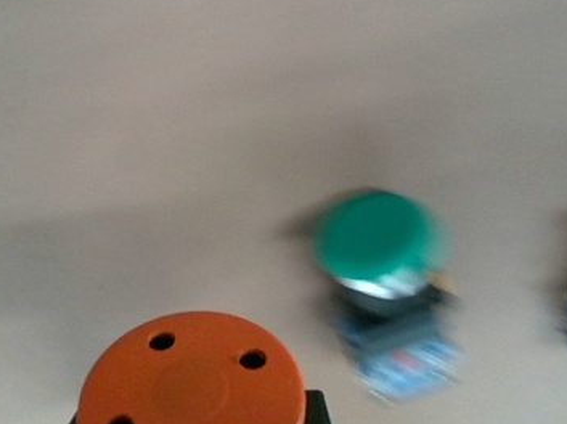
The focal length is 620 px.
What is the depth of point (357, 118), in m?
0.20
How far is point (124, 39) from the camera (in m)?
0.17
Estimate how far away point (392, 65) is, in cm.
18.6
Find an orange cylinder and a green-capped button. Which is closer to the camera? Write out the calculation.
Orange cylinder: pixel (191, 405), depth ≈ 12.2 cm
Green-capped button: pixel (376, 236), depth ≈ 20.1 cm
Depths: 12.2 < 20.1
Closer: orange cylinder
